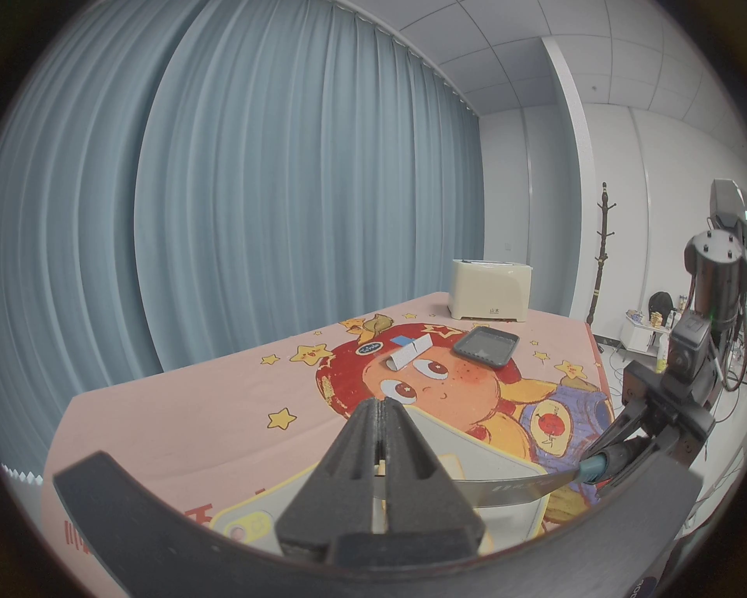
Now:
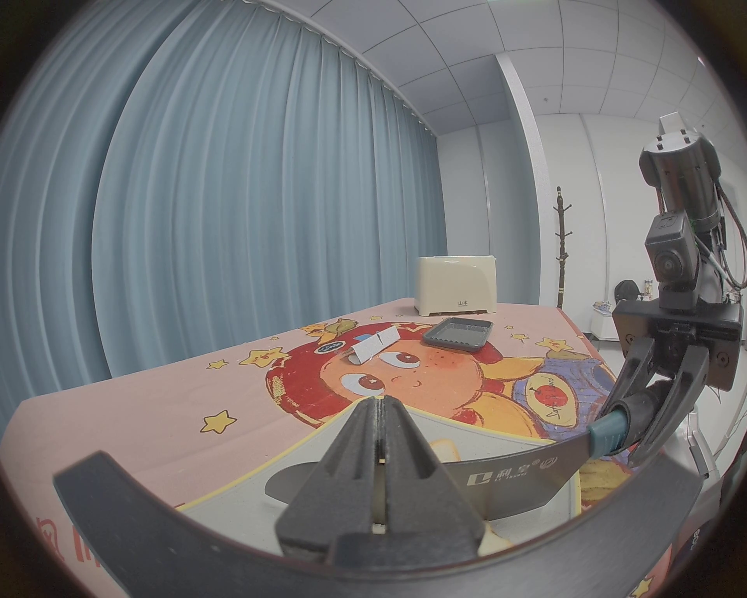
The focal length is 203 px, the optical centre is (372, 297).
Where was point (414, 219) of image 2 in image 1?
[453, 204]
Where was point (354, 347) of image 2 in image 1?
[391, 351]
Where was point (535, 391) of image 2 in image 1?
[539, 418]
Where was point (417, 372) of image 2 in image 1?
[444, 384]
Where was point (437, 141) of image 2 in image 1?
[479, 121]
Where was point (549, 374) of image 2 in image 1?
[557, 403]
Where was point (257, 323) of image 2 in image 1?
[295, 306]
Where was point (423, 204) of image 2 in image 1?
[462, 189]
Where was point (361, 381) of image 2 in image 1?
[397, 388]
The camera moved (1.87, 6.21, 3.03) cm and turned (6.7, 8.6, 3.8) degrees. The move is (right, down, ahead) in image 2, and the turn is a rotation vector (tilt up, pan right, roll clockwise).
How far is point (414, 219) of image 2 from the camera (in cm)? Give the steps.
Match in image 1: (453, 204)
Lens distortion: too large to triangulate
Depth ≈ 196.8 cm
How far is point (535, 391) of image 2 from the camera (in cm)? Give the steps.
Match in image 1: (539, 418)
Lens distortion: too large to triangulate
Depth ≈ 17.4 cm
